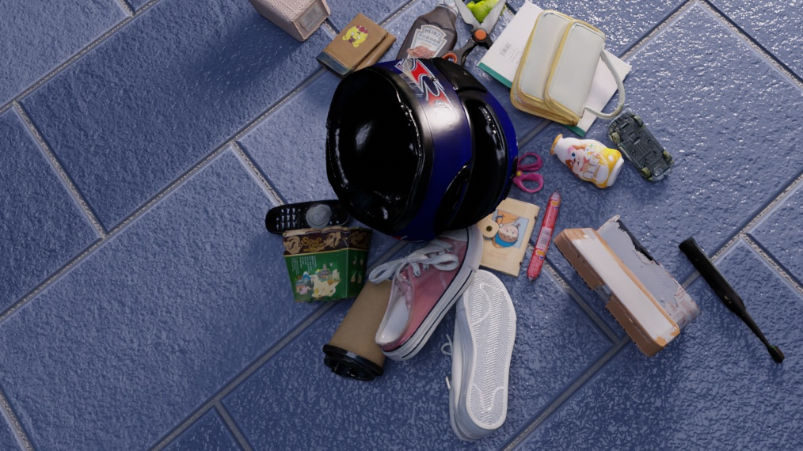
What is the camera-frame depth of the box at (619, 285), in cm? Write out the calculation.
Edge pixels: (564, 229), (663, 347)
Actual size parallel to the image plane: about 20.2 cm
Size in the image = sqrt((663 - 564)^2 + (347 - 229)^2) = 154 px
Focal length: about 730 px
Depth = focal length * actual size / size in the image = 730 * 20.2 / 154 = 95.8 cm
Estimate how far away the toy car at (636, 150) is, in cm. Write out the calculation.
Edge pixels: (616, 117), (665, 176)
Actual size parallel to the image plane: about 11.9 cm
Size in the image = sqrt((665 - 616)^2 + (176 - 117)^2) = 77 px
Depth = focal length * actual size / size in the image = 730 * 11.9 / 77 = 112.8 cm
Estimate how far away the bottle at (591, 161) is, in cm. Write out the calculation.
Edge pixels: (552, 143), (618, 173)
Actual size parallel to the image plane: about 11.2 cm
Size in the image = sqrt((618 - 552)^2 + (173 - 143)^2) = 72 px
Depth = focal length * actual size / size in the image = 730 * 11.2 / 72 = 113.6 cm
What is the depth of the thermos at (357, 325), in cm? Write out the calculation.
Edge pixels: (368, 281), (360, 380)
Actual size parallel to the image plane: about 14.3 cm
Size in the image = sqrt((368 - 360)^2 + (380 - 281)^2) = 99 px
Depth = focal length * actual size / size in the image = 730 * 14.3 / 99 = 105.4 cm
